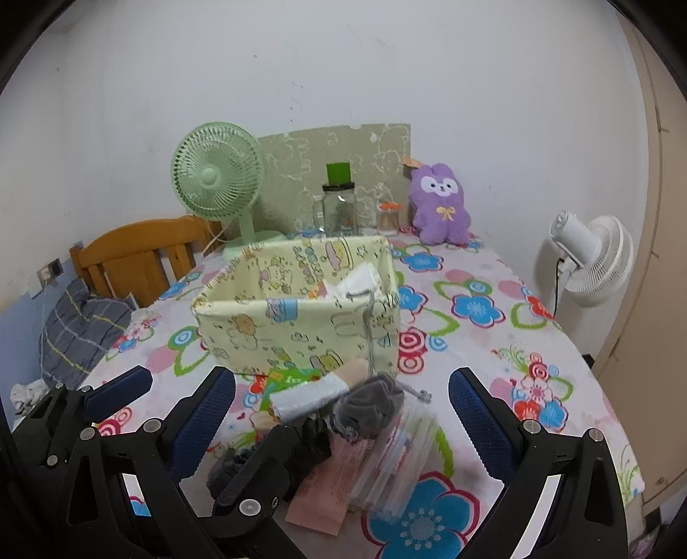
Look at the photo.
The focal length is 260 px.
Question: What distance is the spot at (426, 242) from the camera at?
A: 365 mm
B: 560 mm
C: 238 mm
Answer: B

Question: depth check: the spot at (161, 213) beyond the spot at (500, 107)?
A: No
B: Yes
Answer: B

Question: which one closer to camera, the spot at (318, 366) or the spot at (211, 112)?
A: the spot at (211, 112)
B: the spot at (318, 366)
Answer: B

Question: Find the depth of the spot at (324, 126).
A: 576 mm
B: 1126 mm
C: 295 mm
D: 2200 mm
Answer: A

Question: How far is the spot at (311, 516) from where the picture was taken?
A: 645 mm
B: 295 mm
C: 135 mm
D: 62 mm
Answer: C

